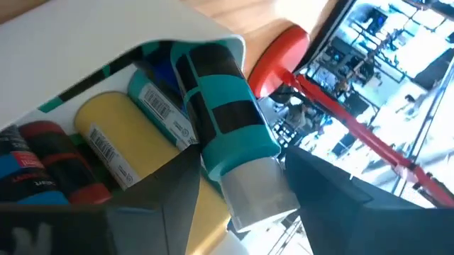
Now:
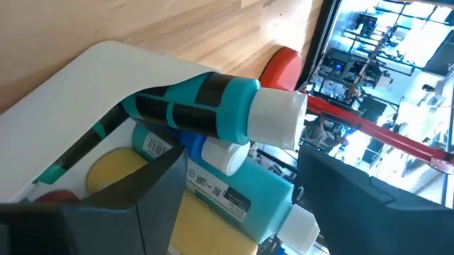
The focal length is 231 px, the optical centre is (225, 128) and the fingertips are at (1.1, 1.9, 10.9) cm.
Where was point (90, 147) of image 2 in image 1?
[91, 85]
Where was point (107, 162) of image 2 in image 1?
[101, 103]
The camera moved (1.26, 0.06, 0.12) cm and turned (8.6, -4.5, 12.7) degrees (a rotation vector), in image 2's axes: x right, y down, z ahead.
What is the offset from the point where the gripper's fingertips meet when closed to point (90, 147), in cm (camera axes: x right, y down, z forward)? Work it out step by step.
Same point in image 1: (91, 85)
Lens distortion: small
Corrected for the turn = (91, 85) rotated by (-8.6, 4.5, -12.7) degrees = (113, 148)
Disparity in x = 113 − 90 = 23 px
Pixels from centre = 113 − 225 = -112 px
Depth = (focal length × move right − pixels from centre × move ahead) ÷ disparity = (231 × 1.26 − (-112) × 0.12) ÷ 23 = (291.06 − (-13.44)) ÷ 23 = 304.5 ÷ 23 = 13.2 cm
Right of the camera = (x − centre x) × depth ÷ focal length = (90 − 225) × 13.2 ÷ 231 = -7.7 cm
Down from the camera = (y − centre y) × depth ÷ focal length = (147 − 128) × 13.2 ÷ 231 = 1.1 cm
Offset = (right, down, depth) − fingertips = (-7.7, 1.1, 13.2) − (1.1, 1.9, 10.9) = (-8.8, -0.8, 2.3) cm
Is that point where the fingertips would close? no
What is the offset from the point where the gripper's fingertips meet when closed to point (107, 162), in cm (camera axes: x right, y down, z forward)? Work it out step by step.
Same point in image 1: (101, 103)
Lens distortion: small
Corrected for the turn = (101, 103) rotated by (-8.6, 4.5, -12.7) degrees = (124, 163)
Disparity in x = 124 − 107 = 17 px
Pixels from centre = 124 − 225 = -101 px
Depth = (focal length × move right − pixels from centre × move ahead) ÷ disparity = (231 × 1.26 − (-101) × 0.12) ÷ 17 = (291.06 − (-12.12)) ÷ 17 = 303.18 ÷ 17 = 17.8 cm
Right of the camera = (x − centre x) × depth ÷ focal length = (107 − 225) × 17.8 ÷ 231 = -9.1 cm
Down from the camera = (y − centre y) × depth ÷ focal length = (162 − 128) × 17.8 ÷ 231 = 2.6 cm
Offset = (right, down, depth) − fingertips = (-9.1, 2.6, 17.8) − (1.1, 1.9, 10.9) = (-10.2, 0.7, 6.9) cm
Is that point where the fingertips would close? no
